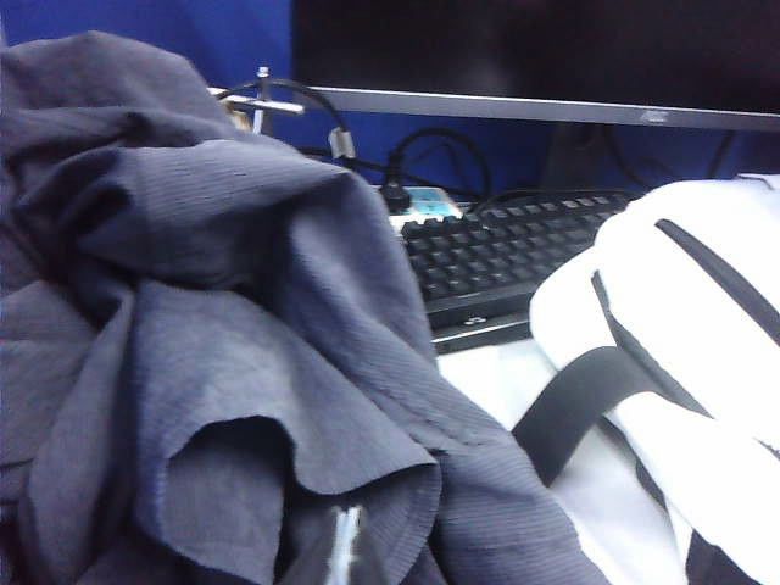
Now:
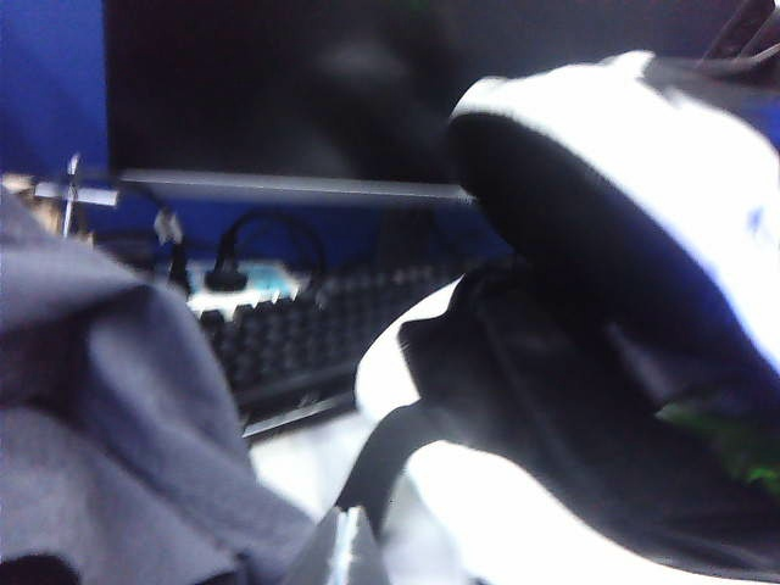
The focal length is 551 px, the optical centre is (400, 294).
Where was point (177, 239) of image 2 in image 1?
[349, 153]
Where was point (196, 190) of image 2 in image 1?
[370, 102]
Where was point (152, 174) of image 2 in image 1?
[330, 85]
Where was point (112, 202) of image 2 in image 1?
[298, 108]
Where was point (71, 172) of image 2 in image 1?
[262, 75]
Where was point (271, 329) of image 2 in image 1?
[437, 247]
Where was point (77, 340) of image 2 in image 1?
[281, 229]
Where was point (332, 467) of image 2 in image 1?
[499, 388]
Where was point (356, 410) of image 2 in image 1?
[523, 334]
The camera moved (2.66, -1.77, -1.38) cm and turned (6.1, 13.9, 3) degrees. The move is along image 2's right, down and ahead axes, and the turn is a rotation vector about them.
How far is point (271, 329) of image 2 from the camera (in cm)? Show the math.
Same point in image 1: (437, 247)
Lens distortion: small
Without the rotation = (437, 247) rotated by (-6.1, -13.9, -3) degrees = (301, 307)
Disparity in x = 301 - 271 = 30 px
Pixels from centre = 301 - 400 = -99 px
Depth = (focal length × move right - pixels from centre × move ahead) / disparity = (551 × 2.66 - (-99) × (-1.38)) / 30 = (1465.66 - 136.62) / 30 = 1329.04 / 30 = 44.3 cm
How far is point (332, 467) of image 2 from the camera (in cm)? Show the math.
Same point in image 1: (499, 388)
Lens distortion: small
Without the rotation = (499, 388) rotated by (-6.1, -13.9, -3) degrees = (371, 446)
Disparity in x = 371 - 332 = 39 px
Pixels from centre = 371 - 400 = -29 px
Depth = (focal length × move right - pixels from centre × move ahead) / disparity = (551 × 2.66 - (-29) × (-1.38)) / 39 = (1465.66 - 40.02) / 39 = 1425.64 / 39 = 36.6 cm
